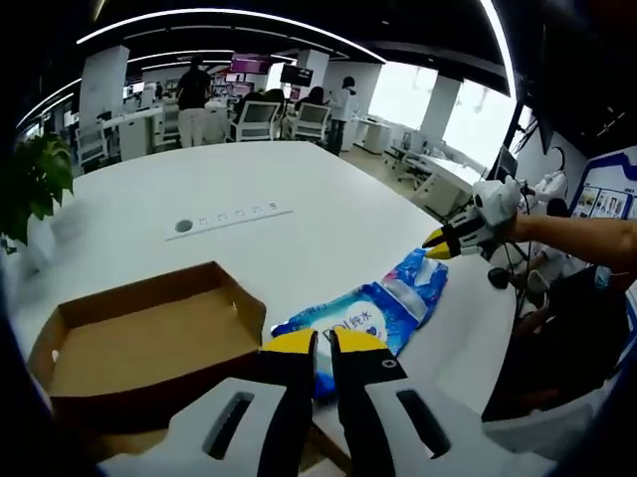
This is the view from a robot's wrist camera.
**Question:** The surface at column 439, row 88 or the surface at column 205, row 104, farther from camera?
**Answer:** surface at column 439, row 88

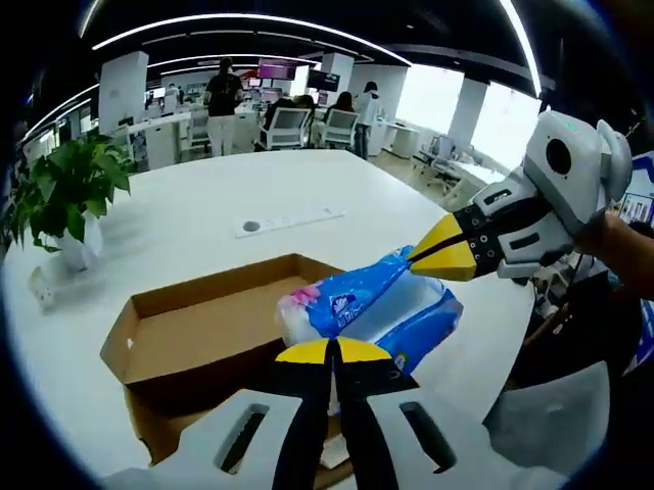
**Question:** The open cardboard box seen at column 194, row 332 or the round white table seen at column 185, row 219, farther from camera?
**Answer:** round white table

